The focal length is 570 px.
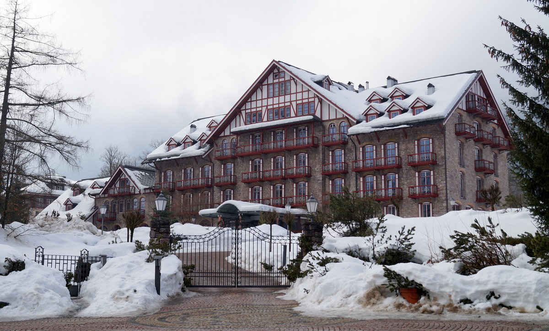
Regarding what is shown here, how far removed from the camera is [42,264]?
1695 cm

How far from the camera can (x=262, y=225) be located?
33.6 metres

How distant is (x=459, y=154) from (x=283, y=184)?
14158 millimetres

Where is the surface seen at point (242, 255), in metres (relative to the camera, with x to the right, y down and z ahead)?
(-1.51, 4.26, 26.98)

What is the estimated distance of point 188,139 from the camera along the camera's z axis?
5538 cm

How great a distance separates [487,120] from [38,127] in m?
33.4

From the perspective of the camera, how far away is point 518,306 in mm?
11477

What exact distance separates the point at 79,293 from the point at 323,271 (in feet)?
23.5

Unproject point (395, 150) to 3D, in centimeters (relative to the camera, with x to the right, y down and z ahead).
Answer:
(885, -108, 4153)

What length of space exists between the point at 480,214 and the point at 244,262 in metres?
10.8

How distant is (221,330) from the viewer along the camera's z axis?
34.8 feet

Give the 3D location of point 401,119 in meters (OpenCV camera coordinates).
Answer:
(9.00, -3.29, 40.41)

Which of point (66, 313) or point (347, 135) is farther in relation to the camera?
point (347, 135)

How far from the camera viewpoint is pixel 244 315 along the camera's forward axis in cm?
1287

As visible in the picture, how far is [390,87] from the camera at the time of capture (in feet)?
159

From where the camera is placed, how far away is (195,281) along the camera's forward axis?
67.5 ft

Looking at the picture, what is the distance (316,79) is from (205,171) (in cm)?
1371

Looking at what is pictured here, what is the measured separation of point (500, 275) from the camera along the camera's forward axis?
12.0 metres

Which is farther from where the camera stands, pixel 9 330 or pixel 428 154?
pixel 428 154

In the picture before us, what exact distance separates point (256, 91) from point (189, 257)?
23606mm

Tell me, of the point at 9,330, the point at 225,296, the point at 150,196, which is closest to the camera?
the point at 9,330

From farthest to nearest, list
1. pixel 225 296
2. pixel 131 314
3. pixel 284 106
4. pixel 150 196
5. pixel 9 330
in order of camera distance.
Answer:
1. pixel 150 196
2. pixel 284 106
3. pixel 225 296
4. pixel 131 314
5. pixel 9 330

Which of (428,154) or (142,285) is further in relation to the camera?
(428,154)
